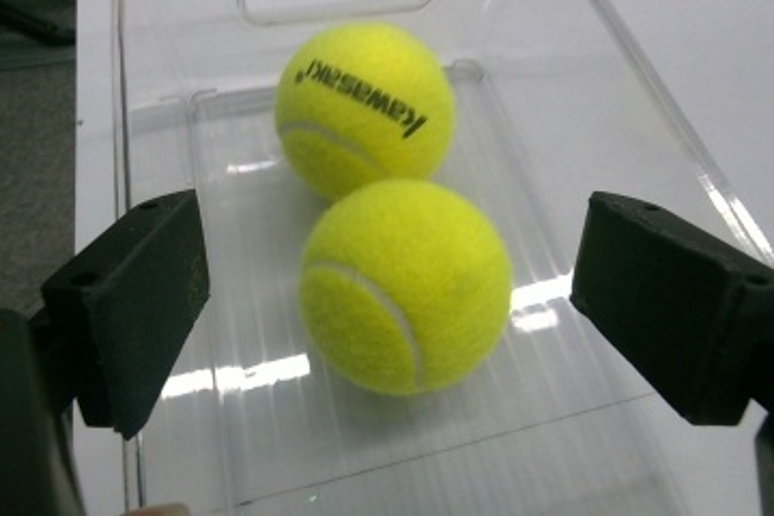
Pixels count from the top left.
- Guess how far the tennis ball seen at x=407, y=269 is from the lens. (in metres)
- ~0.13 metres
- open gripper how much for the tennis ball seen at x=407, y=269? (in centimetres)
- ~7 centimetres
